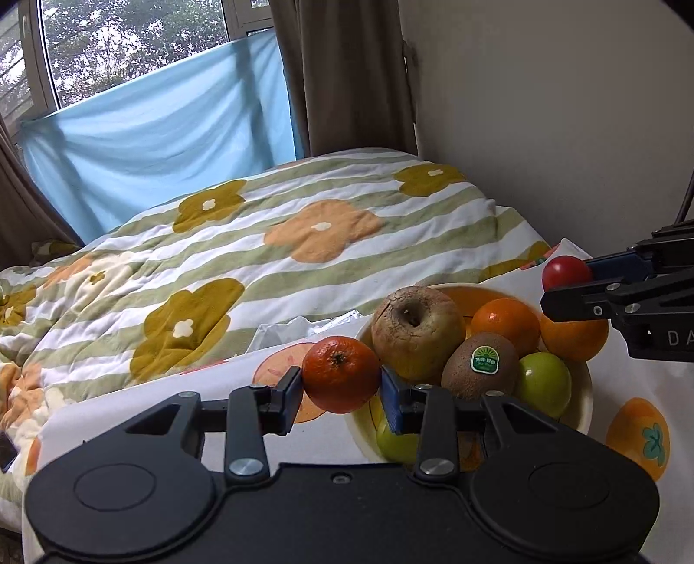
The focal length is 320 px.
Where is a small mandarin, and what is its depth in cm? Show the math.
Pixel: (341, 373)
Endpoints: (341, 336), (341, 414)
Apparent size = 414 - 336 = 78 px
Actual size ~ 3.6 cm
Distance = focal length * actual size / apparent size = 320 * 3.6 / 78 = 14.8 cm
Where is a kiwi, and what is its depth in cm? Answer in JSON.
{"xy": [479, 367], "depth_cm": 18.4}
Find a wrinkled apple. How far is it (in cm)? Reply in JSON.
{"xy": [417, 334], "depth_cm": 22.1}
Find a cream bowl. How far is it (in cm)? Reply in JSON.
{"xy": [584, 404], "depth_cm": 18.3}
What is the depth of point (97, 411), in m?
0.267
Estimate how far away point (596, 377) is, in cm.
22.6
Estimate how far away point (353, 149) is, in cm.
123.3
